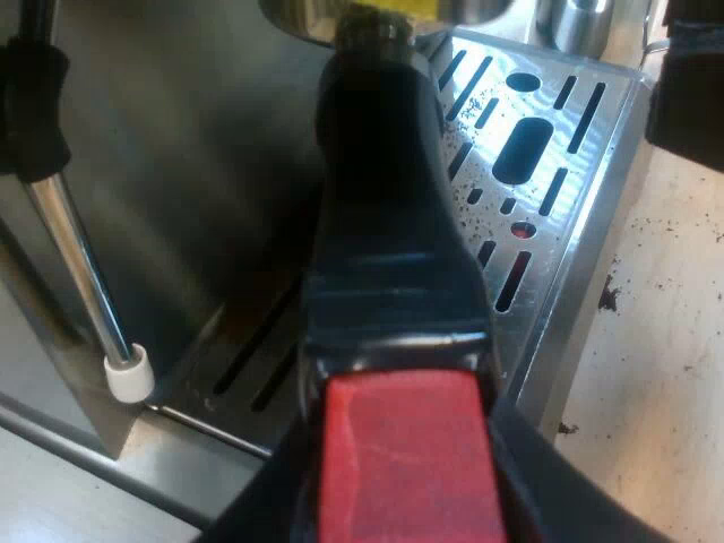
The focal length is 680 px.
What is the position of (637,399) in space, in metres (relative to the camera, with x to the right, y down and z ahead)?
(0.120, 0.050, 0.311)

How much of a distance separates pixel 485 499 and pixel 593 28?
43.5 centimetres

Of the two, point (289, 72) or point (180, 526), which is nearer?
point (180, 526)

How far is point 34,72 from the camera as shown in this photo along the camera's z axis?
14.7 centimetres

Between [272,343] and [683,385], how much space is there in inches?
7.50

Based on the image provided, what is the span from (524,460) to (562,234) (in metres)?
0.224

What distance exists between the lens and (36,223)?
0.173 meters

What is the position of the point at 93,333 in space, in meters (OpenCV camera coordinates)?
(-0.083, 0.013, 0.207)

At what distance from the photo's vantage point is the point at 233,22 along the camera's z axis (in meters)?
0.218

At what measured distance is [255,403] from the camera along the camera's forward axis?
0.244 meters

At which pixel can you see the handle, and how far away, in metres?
[385, 226], 0.113 metres

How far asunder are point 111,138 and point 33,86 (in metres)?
0.040

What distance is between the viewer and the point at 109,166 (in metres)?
0.189

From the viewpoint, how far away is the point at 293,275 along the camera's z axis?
0.285 meters

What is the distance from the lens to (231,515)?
0.081m

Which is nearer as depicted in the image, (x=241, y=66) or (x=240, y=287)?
(x=241, y=66)

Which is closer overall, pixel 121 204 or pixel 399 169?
pixel 399 169

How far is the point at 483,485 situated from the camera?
84 mm
